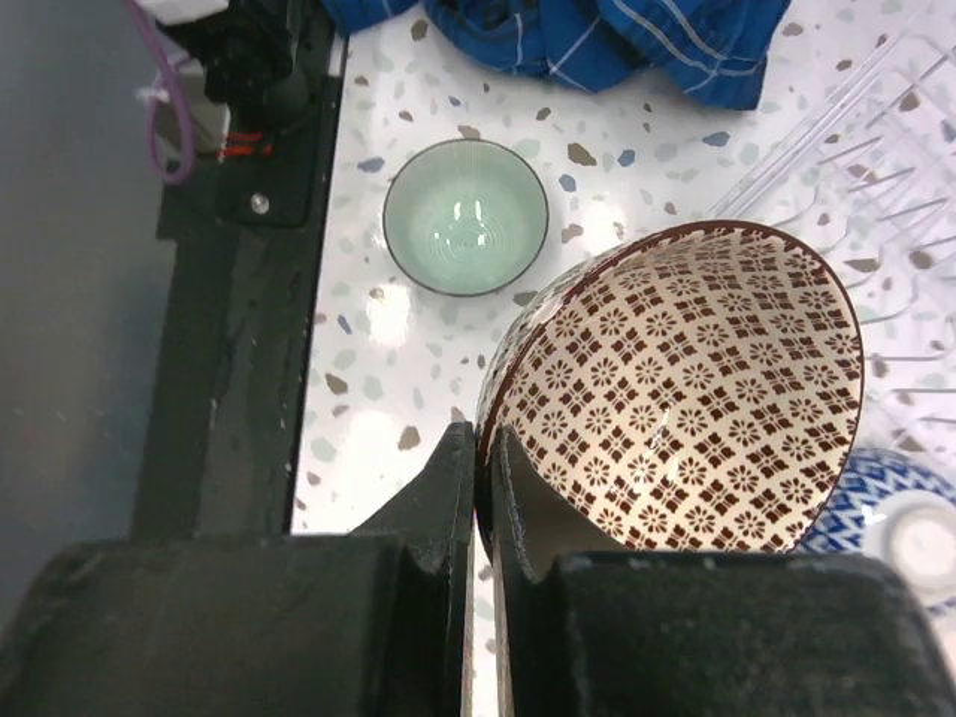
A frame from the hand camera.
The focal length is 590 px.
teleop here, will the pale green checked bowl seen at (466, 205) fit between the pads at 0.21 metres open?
Yes
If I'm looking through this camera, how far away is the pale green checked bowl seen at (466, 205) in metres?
Approx. 0.445 metres
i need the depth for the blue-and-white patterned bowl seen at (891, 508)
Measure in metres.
Approx. 0.353 metres
